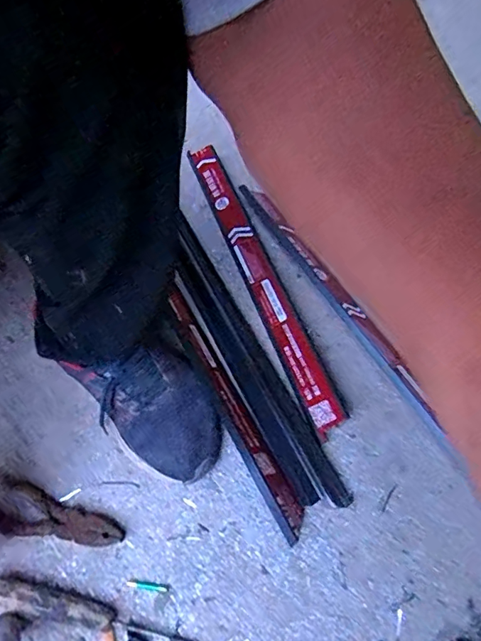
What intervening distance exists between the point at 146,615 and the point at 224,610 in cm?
7.6

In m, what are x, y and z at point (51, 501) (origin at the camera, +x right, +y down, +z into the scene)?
(-0.203, 0.195, 0.529)

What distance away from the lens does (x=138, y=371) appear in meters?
0.519

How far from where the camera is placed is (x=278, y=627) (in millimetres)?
468

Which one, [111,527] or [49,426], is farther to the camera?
[49,426]

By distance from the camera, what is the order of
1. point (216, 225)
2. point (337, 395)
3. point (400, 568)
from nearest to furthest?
1. point (400, 568)
2. point (337, 395)
3. point (216, 225)

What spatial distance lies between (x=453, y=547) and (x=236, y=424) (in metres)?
0.262

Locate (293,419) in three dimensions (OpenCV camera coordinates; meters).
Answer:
(0.064, 0.118, 0.558)

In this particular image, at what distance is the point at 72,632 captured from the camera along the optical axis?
47.5 cm

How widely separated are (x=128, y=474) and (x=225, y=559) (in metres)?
0.139

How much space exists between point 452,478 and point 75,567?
0.412 metres

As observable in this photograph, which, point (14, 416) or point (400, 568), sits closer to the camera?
point (400, 568)

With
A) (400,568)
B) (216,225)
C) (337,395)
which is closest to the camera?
(400,568)

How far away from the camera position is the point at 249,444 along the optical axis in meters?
0.529

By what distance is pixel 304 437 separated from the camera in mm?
546

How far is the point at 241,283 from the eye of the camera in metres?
0.663

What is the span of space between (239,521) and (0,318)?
1.376ft

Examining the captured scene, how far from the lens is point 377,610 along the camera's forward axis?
0.470 meters

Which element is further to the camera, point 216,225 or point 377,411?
point 216,225

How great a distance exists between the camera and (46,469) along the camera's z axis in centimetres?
55.1

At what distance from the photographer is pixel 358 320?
59.5 centimetres

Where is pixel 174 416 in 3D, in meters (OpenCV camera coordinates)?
(-0.072, 0.106, 0.528)

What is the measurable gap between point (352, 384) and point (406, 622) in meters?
0.250
